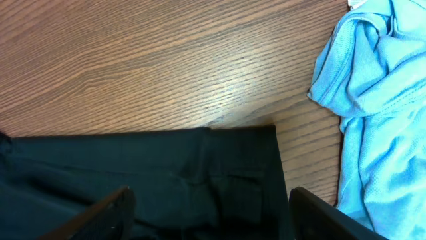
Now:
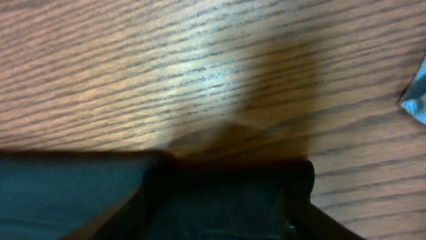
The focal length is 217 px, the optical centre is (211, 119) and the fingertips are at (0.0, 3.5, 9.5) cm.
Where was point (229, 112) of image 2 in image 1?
[235, 105]
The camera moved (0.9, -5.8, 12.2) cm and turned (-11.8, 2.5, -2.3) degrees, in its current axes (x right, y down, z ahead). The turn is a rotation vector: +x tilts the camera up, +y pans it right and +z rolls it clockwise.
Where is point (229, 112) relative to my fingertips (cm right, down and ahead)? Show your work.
Same point in image 1: (235, 105)
Lens distortion: small
With the camera's turn undone = (235, 105) rotated by (11.8, -2.5, 2.3) degrees = (228, 60)
Shift in y = 60 - 112 = -52 px
Pixels from centre = 60 - 119 = -59 px
Depth = (focal length × move down - pixels from centre × move ahead) / shift = (217 × (-5.8) - (-59) × 12.2) / (-52) = (-1258.6 - (-719.8)) / (-52) = -538.8 / (-52) = 10.4 cm
Right of the camera = (x - centre x) × depth / focal length = (229 - 211) × 10.4 / 217 = 0.9 cm
Down from the camera = (y - centre y) × depth / focal length = (112 - 119) × 10.4 / 217 = -0.3 cm
Offset = (right, down, depth) - fingertips = (0.9, -0.3, 10.4) - (0.0, 3.5, 9.5) = (0.9, -3.8, 0.9) cm
Would the fingertips close on that exact spot? no
